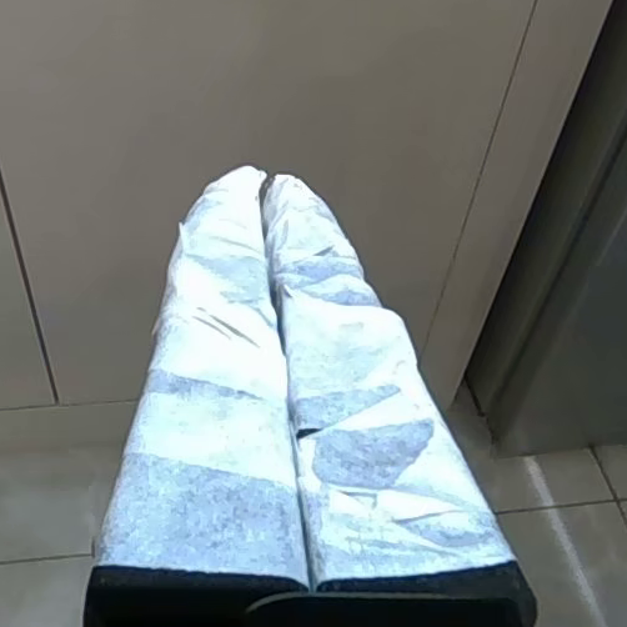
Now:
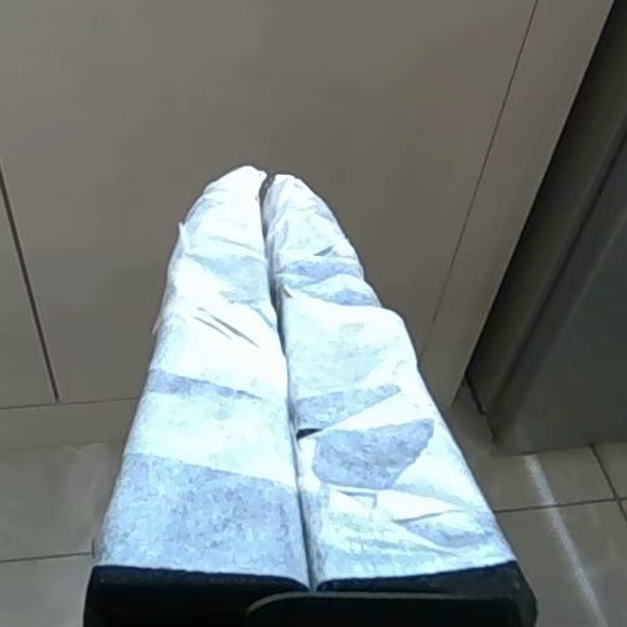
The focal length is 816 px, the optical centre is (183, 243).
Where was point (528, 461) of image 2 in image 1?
[528, 462]
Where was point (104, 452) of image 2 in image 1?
[104, 454]
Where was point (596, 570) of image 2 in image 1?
[595, 571]
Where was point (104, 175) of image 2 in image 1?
[103, 176]
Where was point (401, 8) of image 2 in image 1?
[400, 9]
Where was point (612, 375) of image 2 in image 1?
[611, 376]
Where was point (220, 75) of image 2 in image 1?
[219, 77]
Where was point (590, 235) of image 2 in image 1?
[588, 236]
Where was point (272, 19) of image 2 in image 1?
[271, 20]
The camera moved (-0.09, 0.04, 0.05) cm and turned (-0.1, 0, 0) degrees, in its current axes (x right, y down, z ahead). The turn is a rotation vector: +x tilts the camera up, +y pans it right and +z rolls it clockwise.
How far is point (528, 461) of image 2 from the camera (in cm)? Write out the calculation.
In image 1: (528, 462)
Lens distortion: small
Without the rotation = (528, 462) rotated by (0.1, 0, 0) degrees = (528, 460)
Disparity in y = 460 − 461 = -1 px, too small to triangulate
Depth ≈ 105.6 cm
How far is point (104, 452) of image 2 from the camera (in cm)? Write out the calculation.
In image 1: (104, 454)
Lens distortion: small
Without the rotation = (104, 454) rotated by (0.1, 0, 0) degrees = (104, 452)
Disparity in x = 104 − 104 = 0 px, too small to triangulate
Depth ≈ 107.8 cm
